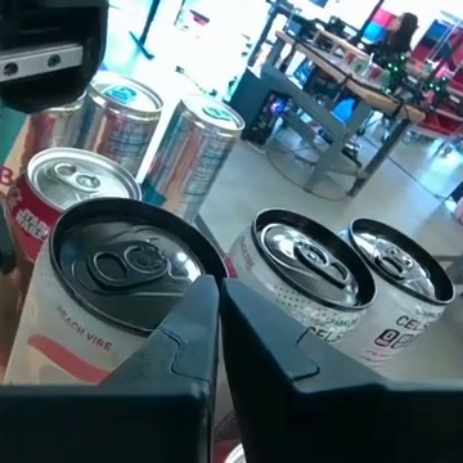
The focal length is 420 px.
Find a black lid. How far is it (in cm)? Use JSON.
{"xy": [308, 255], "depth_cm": 16.2}
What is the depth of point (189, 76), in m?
3.809
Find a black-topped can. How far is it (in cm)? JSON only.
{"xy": [125, 256], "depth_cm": 12.4}
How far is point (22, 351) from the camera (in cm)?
12.9
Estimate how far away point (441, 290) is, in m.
0.184
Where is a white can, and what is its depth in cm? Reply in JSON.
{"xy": [416, 288], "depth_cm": 17.8}
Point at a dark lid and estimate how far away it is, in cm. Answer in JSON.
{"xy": [392, 255], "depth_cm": 19.3}
